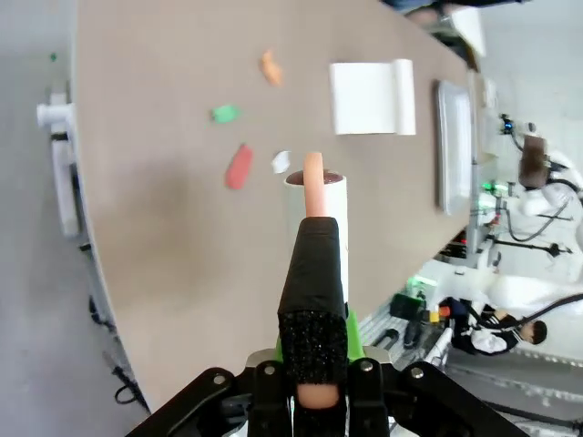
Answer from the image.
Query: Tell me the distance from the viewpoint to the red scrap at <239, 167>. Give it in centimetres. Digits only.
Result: 34.1
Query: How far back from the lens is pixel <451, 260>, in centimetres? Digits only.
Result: 214.0
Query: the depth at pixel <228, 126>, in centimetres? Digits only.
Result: 32.4
